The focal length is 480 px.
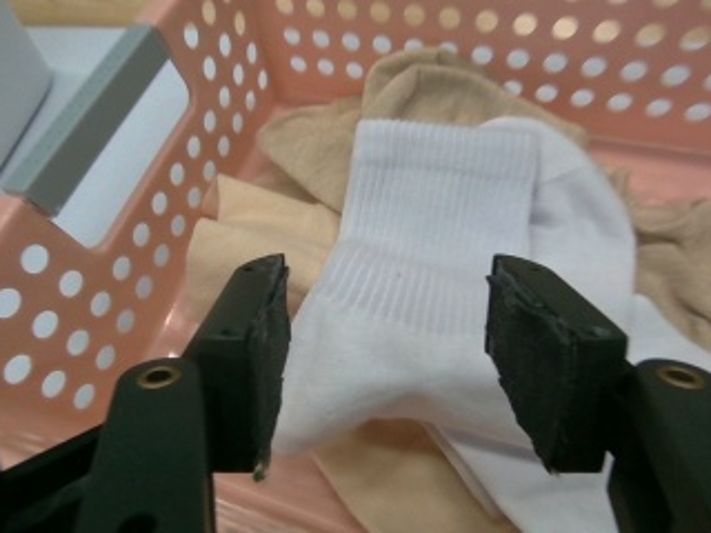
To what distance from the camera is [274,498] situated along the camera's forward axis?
0.167 meters

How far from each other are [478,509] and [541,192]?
116mm

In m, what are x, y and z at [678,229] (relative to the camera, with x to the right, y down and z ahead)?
(0.120, -0.014, 0.180)

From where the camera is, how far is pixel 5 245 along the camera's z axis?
0.137 m

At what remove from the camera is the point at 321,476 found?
0.169 m

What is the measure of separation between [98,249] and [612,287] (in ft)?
0.579

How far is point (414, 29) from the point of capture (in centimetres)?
20.8

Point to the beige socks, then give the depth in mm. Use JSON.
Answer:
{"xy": [703, 267], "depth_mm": 184}

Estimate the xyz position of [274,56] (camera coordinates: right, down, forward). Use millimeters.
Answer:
(-40, -105, 239)

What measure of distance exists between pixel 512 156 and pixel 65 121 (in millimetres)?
157

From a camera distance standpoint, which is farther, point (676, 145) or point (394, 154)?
point (676, 145)

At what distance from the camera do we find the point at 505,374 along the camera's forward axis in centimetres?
9.1

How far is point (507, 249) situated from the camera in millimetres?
179

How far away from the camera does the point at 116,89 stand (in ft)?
0.537

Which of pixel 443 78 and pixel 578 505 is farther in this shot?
pixel 443 78

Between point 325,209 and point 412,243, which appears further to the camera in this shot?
point 325,209

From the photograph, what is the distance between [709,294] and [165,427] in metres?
0.192

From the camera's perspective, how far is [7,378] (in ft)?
0.468
